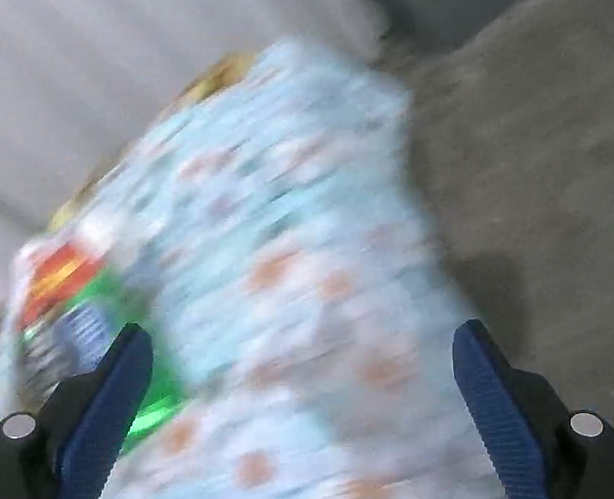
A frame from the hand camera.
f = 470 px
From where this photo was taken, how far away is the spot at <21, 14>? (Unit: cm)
The picture puts the spot at <21, 14> at a depth of 95.0 centimeters.
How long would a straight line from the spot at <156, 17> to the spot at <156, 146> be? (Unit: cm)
Between the spot at <156, 17> and the spot at <156, 146>, the distance is 79.1 centimeters.
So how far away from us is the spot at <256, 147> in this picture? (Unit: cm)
Relative to the camera, the spot at <256, 147> sits at a depth of 39.4 centimeters.
